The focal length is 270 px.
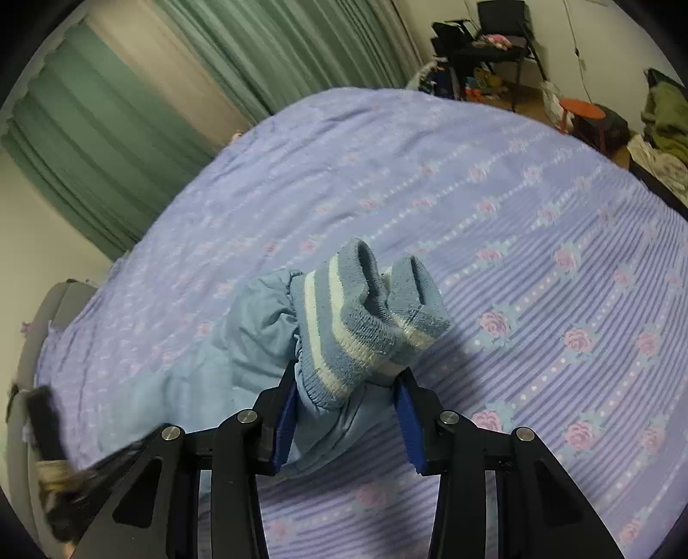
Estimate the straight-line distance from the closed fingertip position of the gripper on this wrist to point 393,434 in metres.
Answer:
0.06

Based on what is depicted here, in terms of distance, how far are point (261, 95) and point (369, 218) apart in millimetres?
1851

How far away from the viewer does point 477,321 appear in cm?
16.4

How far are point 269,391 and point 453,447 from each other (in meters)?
0.06

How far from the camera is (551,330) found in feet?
0.45

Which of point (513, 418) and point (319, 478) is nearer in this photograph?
point (513, 418)

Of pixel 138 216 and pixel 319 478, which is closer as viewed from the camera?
pixel 319 478

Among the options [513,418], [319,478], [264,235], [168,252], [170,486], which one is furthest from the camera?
[168,252]

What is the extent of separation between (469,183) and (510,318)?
0.515 feet

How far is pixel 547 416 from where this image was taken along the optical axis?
112 millimetres

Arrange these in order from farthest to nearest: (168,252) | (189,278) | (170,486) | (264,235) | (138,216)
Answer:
(138,216), (168,252), (189,278), (264,235), (170,486)

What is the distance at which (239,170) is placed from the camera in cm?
58.5

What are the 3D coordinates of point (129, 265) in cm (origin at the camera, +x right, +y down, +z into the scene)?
(-93.5, -12.5, 83.8)

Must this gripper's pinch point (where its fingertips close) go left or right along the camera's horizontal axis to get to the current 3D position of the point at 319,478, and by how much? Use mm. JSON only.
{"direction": "left", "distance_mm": 21}

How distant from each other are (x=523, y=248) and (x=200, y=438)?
231 mm

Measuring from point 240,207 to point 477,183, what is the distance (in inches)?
14.91

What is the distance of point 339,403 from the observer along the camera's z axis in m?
0.09

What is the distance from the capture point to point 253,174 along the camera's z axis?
1.632 ft

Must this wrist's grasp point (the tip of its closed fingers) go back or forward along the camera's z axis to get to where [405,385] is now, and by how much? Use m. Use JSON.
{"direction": "back", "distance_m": 0.036}

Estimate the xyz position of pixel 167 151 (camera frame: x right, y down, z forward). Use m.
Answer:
(-1.344, -1.054, 1.402)

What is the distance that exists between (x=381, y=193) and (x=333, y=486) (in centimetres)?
28.4

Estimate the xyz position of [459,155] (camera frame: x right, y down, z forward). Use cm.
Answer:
(13.5, -17.0, 27.2)

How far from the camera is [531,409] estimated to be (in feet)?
0.39

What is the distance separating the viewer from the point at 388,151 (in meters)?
0.33

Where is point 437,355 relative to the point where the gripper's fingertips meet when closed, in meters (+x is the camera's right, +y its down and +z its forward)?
(0.057, 0.003, 0.035)

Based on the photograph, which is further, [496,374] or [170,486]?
[496,374]

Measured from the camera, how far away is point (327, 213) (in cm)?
30.4
